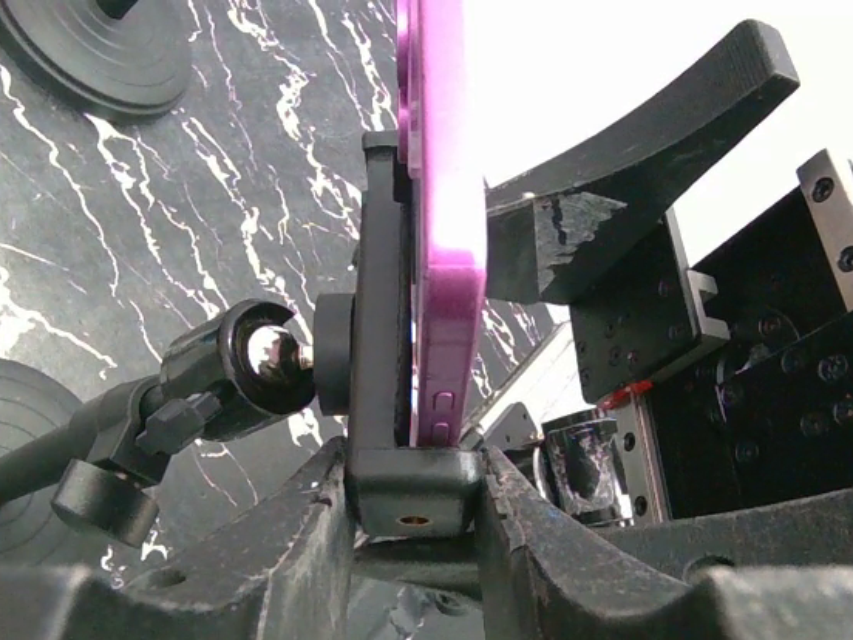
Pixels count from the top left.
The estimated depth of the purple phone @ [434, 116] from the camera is four inches.
